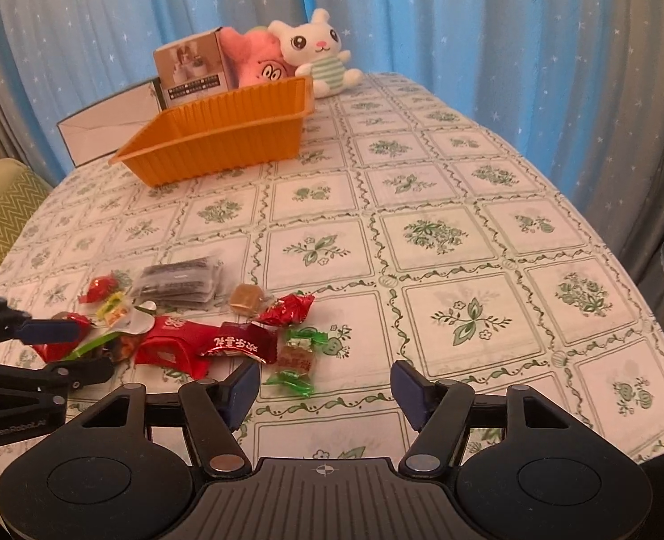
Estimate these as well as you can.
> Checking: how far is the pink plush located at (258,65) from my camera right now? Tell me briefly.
Its depth is about 556 millimetres.
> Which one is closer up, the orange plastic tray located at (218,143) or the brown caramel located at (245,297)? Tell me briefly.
The brown caramel, I think.
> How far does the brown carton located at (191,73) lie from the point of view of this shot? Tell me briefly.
It's about 538 millimetres away.
